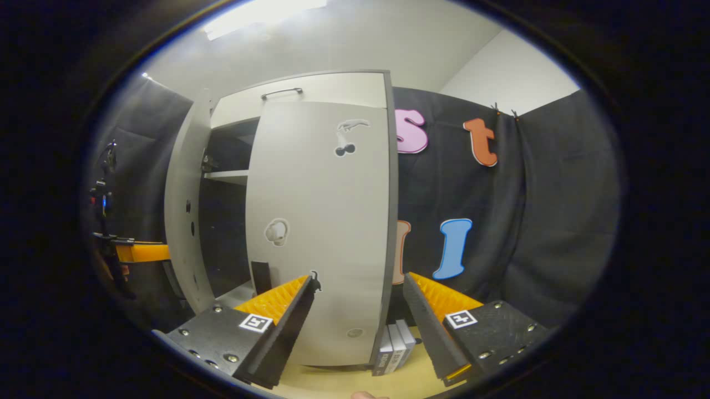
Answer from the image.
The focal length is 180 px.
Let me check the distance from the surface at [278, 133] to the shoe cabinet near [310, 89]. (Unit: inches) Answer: 6.3 in
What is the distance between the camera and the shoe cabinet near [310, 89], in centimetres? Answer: 34.6 cm
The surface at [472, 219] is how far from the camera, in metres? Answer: 0.633 m
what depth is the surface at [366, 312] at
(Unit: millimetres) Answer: 318 mm
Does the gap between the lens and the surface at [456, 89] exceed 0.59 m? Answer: yes
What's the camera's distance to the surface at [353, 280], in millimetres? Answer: 321 mm
